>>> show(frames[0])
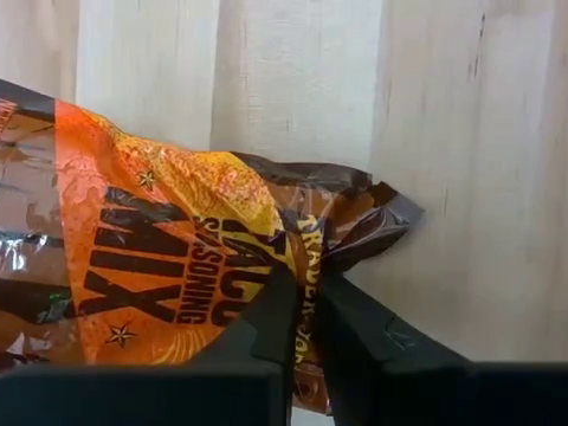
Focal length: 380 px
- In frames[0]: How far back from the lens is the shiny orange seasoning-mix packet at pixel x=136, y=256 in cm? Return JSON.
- {"value_cm": 9.6}
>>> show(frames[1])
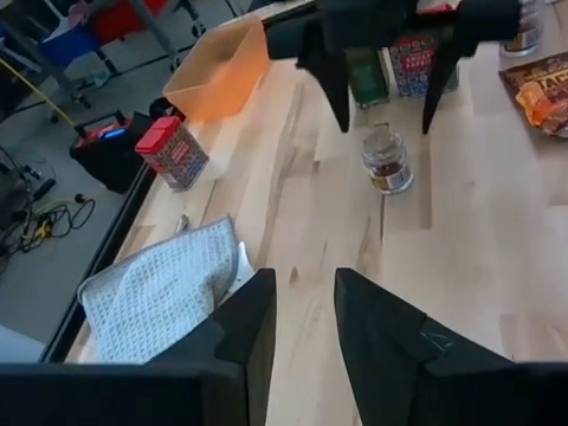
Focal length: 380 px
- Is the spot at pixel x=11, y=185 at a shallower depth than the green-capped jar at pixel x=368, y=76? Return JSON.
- {"value": false}
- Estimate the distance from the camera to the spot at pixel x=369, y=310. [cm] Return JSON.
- {"value_cm": 7.8}
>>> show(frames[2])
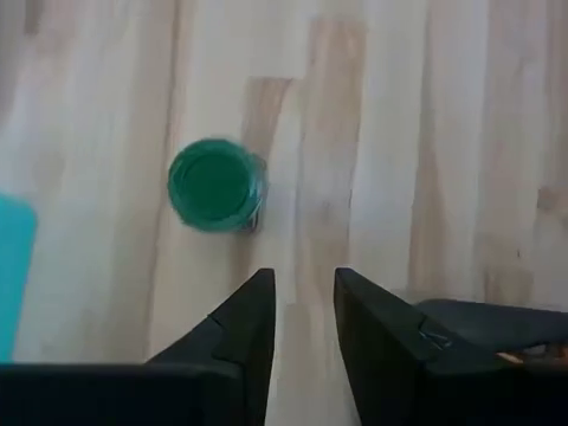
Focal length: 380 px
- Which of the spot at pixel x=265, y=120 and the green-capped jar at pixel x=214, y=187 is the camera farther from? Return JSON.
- {"value": "spot at pixel x=265, y=120"}
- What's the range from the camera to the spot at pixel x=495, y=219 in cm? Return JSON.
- {"value_cm": 28.8}
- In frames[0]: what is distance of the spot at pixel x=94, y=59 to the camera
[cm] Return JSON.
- {"value_cm": 10.3}
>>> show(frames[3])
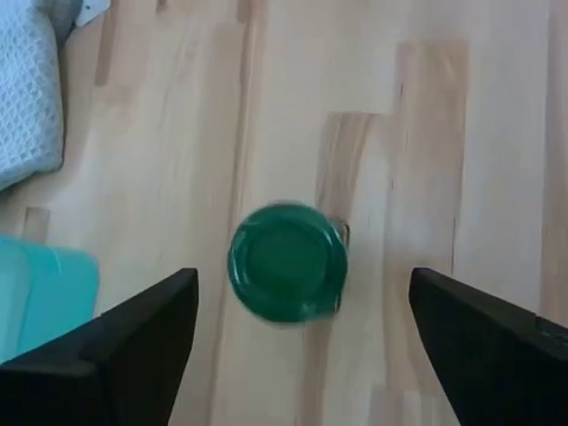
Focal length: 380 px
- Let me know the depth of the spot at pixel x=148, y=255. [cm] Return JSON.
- {"value_cm": 26.7}
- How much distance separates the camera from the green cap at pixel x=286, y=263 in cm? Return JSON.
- {"value_cm": 14.1}
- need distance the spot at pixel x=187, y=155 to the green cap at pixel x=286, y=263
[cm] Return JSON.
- {"value_cm": 15.8}
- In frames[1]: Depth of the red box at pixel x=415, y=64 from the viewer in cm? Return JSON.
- {"value_cm": 42.8}
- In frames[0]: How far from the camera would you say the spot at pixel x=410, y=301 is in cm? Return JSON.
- {"value_cm": 10.1}
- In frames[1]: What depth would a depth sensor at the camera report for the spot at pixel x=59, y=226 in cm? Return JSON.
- {"value_cm": 256.4}
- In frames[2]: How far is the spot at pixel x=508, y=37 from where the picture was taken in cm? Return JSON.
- {"value_cm": 29.5}
